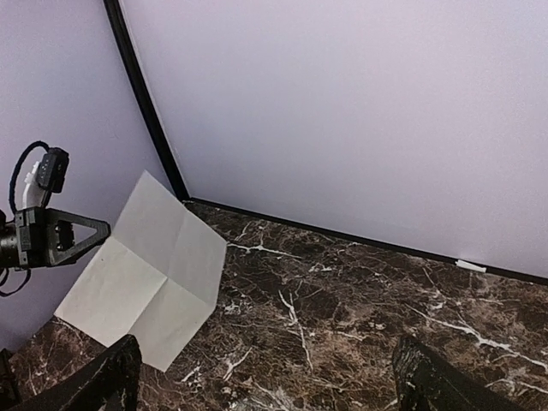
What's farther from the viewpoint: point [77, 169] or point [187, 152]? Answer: It's point [187, 152].
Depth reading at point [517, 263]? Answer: Maybe 0.406 m.
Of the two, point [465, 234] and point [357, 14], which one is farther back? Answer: Point [465, 234] is further away.
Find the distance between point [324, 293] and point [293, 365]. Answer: 0.145 m or so.
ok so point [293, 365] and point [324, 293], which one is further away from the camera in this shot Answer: Point [324, 293] is the more distant one.
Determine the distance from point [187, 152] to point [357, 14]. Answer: That's roughly 0.583 m.
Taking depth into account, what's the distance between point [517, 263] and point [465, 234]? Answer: Straight line: 0.132 m.
